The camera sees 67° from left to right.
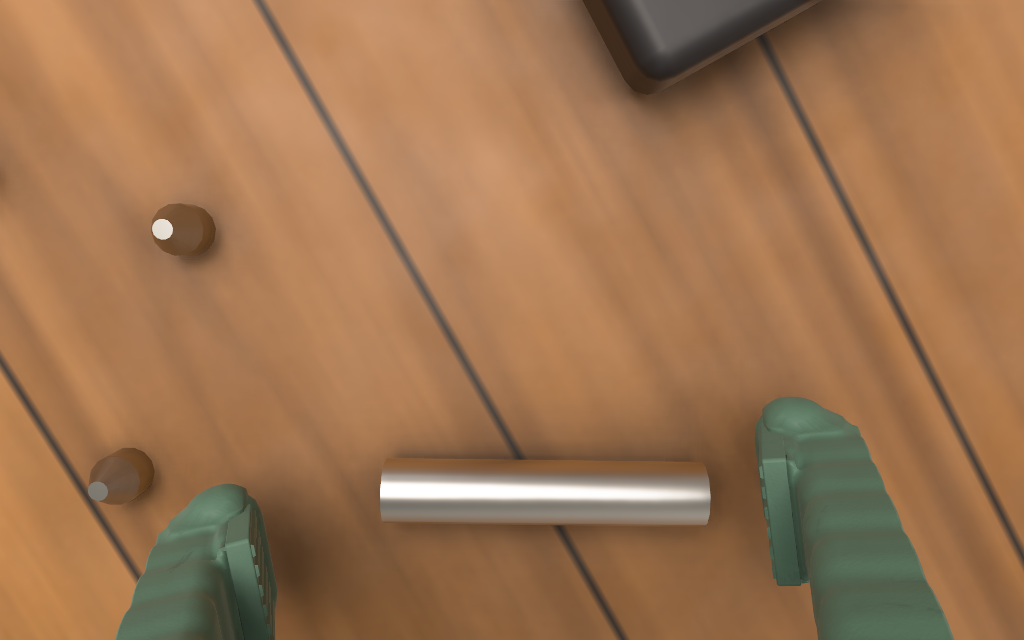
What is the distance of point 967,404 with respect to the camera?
252 millimetres

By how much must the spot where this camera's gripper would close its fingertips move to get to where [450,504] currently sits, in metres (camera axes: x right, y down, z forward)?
(-0.019, 0.001, 0.007)

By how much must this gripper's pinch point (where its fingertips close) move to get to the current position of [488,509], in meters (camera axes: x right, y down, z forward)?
(-0.008, 0.003, 0.007)

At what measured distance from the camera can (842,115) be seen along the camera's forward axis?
0.242 m

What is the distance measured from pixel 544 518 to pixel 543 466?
0.016 meters

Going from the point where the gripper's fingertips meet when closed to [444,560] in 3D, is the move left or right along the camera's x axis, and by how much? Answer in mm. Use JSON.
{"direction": "left", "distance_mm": 23}

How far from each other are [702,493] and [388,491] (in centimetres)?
9.5

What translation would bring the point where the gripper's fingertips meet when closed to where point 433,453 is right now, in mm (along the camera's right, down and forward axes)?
(-26, -11, 25)

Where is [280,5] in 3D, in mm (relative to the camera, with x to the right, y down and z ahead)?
(-71, -97, 237)

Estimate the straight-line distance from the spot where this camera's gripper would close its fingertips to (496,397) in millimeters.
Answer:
38

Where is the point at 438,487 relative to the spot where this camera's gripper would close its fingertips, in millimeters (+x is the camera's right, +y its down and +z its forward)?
(-23, -4, 7)

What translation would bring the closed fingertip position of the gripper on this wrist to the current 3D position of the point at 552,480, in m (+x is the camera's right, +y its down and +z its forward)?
(0.012, -0.006, 0.009)

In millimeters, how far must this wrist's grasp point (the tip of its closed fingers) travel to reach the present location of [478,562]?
41

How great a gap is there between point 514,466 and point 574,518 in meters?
0.024

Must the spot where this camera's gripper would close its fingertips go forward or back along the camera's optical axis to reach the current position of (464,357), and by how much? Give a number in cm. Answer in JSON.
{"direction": "forward", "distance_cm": 2.2}

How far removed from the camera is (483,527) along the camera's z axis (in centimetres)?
25.5

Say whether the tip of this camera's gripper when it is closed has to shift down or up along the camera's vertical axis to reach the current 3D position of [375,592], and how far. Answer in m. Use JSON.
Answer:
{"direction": "down", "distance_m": 0.036}

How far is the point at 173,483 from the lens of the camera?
0.253 metres

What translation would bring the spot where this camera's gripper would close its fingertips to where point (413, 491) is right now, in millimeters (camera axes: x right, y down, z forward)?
(-30, -3, 7)

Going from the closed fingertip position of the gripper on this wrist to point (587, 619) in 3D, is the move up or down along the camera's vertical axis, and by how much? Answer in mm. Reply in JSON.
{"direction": "down", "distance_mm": 46}
